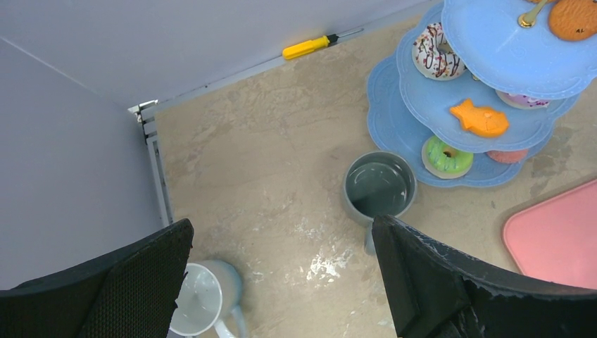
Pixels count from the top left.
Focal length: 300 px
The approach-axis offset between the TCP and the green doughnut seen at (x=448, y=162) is 20.5 cm.
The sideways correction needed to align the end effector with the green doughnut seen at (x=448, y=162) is 20.7 cm right.
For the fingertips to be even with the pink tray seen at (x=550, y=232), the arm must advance 13.3 cm.
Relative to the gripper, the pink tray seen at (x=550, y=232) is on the right.
